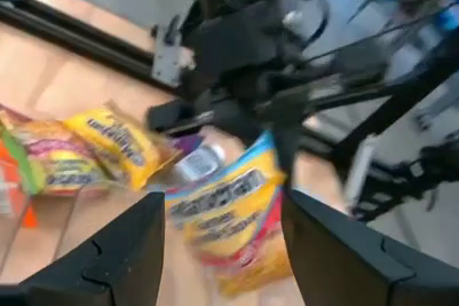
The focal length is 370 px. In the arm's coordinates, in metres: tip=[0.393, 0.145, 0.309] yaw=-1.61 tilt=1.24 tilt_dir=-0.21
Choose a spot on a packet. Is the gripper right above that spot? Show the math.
Packet: pixel (222, 208)
Where the gripper would land: below the picture
Error right in the picture ~ 0.065 m
Error up in the picture ~ 0.091 m
Picture right, in the arm's axes = (cos(yaw), sin(yaw)) = (cos(-1.61), sin(-1.61)) = (-0.039, -0.999)
Picture up, in the arm's axes = (-sin(yaw), cos(yaw)) = (0.999, -0.039)
Move = error right * picture right + error up * picture up = 0.065 * (-0.039, -0.999) + 0.091 * (0.999, -0.039) = (0.088, -0.068) m
Target = tip + move = (0.393, 0.145) + (0.088, -0.068) = (0.481, 0.077) m
Length of the move = sqrt(0.088**2 + (-0.068)**2) = 0.111 m
Lined up (within 0.02 m)? 0.111 >= 0.02, so no
